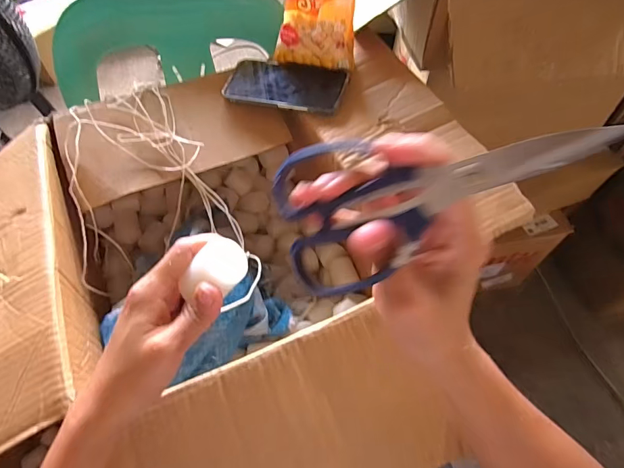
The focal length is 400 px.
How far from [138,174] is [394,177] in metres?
0.409

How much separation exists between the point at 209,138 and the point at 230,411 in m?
0.349

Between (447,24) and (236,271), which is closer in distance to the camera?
(236,271)

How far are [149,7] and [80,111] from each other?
0.667 feet

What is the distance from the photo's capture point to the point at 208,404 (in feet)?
1.158

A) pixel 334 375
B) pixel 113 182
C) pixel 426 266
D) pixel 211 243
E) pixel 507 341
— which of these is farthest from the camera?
pixel 507 341

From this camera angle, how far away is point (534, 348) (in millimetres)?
1056

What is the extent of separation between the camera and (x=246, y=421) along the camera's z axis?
14.11 inches

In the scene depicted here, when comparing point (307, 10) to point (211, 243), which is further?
point (307, 10)

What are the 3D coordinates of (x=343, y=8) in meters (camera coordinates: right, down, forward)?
(0.041, -0.303, 0.507)

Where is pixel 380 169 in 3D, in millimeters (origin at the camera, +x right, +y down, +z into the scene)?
(36, -35, 211)

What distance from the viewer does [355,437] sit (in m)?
0.378

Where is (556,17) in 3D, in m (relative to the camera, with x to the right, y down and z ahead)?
(0.334, -0.299, 0.535)

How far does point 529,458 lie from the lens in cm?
27.9

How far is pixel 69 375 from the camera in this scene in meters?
0.354

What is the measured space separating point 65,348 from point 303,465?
9.22 inches

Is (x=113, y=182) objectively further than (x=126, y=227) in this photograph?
No

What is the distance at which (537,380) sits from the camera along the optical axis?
103.4 cm

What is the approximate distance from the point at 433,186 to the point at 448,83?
0.399 m

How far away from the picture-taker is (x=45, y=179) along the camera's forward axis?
1.543ft

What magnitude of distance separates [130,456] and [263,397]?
0.368ft

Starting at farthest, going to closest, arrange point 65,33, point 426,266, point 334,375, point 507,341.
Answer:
point 507,341
point 65,33
point 334,375
point 426,266

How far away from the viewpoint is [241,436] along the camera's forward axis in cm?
35.7
